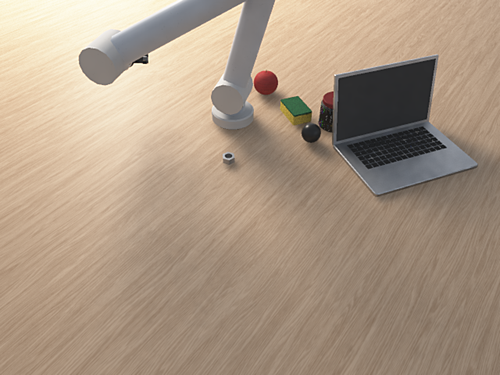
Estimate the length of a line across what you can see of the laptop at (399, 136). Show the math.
Actual size ≈ 34.0 cm
Endpoints: (379, 65), (414, 185)
Apparent size = √((414 − 379)² + (185 − 65)²) = 125 px
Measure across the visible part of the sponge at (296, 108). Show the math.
Actual size ≈ 7.2 cm
Endpoints: (286, 117), (304, 103)
Apparent size = √((304 − 286)² + (117 − 103)²) = 23 px
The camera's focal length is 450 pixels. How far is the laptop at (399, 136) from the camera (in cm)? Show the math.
Distance from the camera = focal length × actual size ÷ apparent size = 450 × 34.0 ÷ 125 = 122.4 cm
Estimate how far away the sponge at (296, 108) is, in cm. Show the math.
Distance from the camera = focal length × actual size ÷ apparent size = 450 × 7.2 ÷ 23 = 140.9 cm
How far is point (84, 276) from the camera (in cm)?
97.3
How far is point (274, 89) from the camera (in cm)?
148.6
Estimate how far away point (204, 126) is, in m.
1.378
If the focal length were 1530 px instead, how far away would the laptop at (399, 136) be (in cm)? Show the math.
Distance from the camera = focal length × actual size ÷ apparent size = 1530 × 34.0 ÷ 125 = 416.2 cm
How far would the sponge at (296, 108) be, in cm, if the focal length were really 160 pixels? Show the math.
Distance from the camera = focal length × actual size ÷ apparent size = 160 × 7.2 ÷ 23 = 50.1 cm
